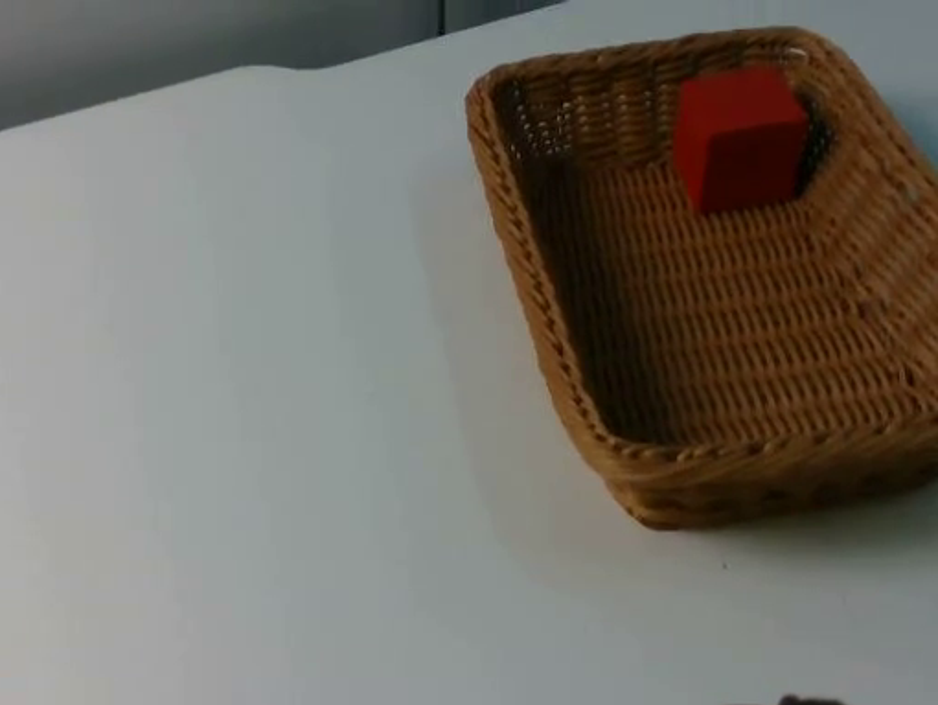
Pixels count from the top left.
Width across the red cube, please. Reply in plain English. Around 6.5 cm across.
